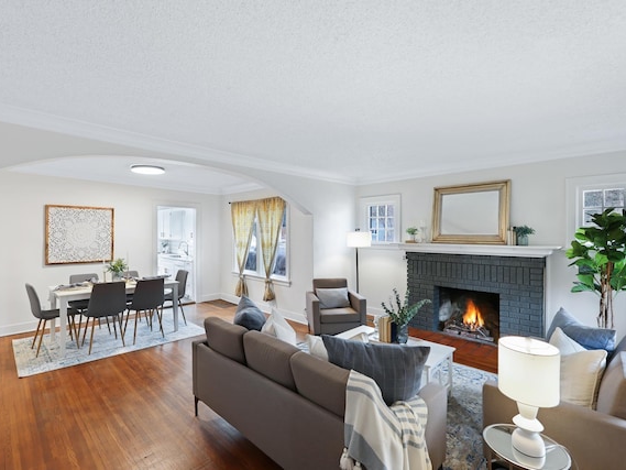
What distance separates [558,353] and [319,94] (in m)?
2.16

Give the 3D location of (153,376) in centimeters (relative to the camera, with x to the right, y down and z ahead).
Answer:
(-173, 153, 338)

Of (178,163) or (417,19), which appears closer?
(417,19)

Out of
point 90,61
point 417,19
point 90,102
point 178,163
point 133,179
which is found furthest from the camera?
point 133,179

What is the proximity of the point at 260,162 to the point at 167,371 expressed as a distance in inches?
111

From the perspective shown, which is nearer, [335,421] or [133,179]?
[335,421]

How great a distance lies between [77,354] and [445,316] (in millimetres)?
5225

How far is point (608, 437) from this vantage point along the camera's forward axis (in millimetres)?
1671

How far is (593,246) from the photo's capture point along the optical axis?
11.1ft

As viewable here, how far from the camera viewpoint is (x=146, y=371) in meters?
3.51

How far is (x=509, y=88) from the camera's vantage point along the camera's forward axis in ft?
7.76

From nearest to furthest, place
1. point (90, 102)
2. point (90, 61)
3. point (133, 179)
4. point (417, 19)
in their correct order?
1. point (417, 19)
2. point (90, 61)
3. point (90, 102)
4. point (133, 179)

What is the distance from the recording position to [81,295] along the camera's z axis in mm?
4068

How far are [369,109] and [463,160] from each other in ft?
8.21

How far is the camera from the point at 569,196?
3.97m

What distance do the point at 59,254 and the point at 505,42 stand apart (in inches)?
250

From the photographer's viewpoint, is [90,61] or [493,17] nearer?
[493,17]

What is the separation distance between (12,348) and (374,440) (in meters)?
5.04

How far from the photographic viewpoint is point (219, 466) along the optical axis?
82.4 inches

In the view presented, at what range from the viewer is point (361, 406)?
1.54 metres

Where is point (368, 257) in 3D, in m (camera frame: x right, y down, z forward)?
(1.00, 0.40, 5.90)

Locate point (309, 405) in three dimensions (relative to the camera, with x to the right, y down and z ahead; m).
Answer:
(-0.02, 0.94, 1.77)

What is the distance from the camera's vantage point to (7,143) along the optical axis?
256 centimetres
